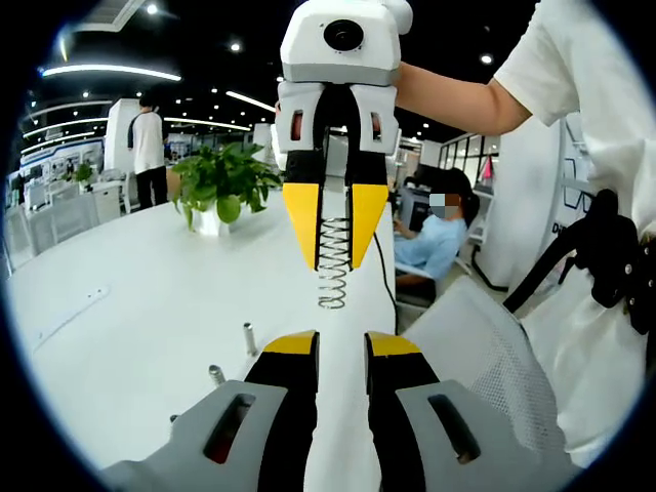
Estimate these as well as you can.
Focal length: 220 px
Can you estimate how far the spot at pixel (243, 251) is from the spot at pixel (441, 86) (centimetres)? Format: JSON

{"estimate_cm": 57.7}

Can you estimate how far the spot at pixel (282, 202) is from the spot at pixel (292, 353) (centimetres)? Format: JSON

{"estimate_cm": 118.1}

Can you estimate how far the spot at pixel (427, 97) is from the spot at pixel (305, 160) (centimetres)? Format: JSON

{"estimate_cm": 19.6}

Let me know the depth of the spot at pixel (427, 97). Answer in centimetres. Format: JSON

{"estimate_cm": 20.1}

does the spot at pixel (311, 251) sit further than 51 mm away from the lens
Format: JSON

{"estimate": true}

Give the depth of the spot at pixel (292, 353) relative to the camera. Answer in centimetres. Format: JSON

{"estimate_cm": 8.1}

